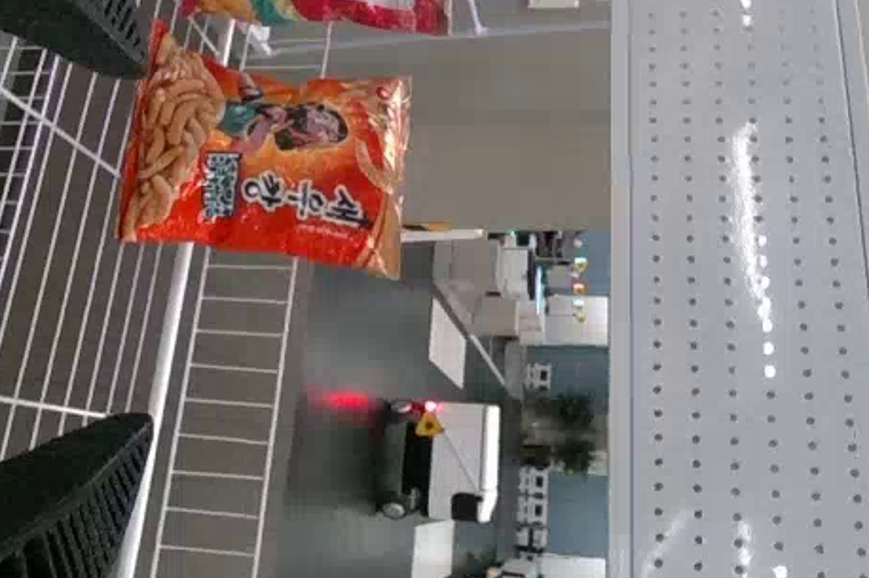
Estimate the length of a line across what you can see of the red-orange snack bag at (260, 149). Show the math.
Actual size ≈ 20.1 cm
Endpoints: (131, 131), (403, 169)
Size in the image = √((403 - 131)² + (169 - 131)²) = 275 px
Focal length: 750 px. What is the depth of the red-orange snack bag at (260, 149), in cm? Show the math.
Depth = focal length · actual size / size in the image = 750 · 20.1 / 275 = 54.8 cm
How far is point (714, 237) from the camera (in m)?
0.543
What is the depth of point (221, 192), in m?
0.548
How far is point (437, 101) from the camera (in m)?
1.749
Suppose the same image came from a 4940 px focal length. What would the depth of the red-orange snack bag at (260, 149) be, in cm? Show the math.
Depth = focal length · actual size / size in the image = 4940 · 20.1 / 275 = 361.1 cm
